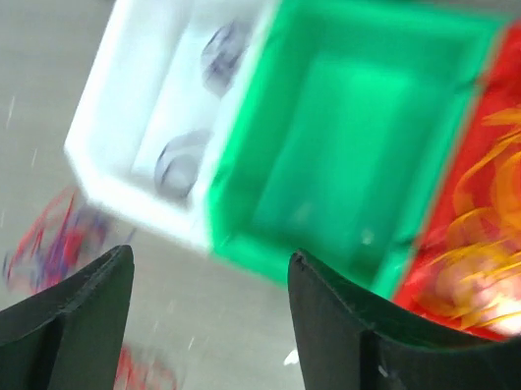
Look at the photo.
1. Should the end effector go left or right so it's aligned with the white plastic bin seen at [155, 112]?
left
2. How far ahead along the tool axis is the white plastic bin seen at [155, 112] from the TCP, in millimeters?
About 219 mm along the axis.
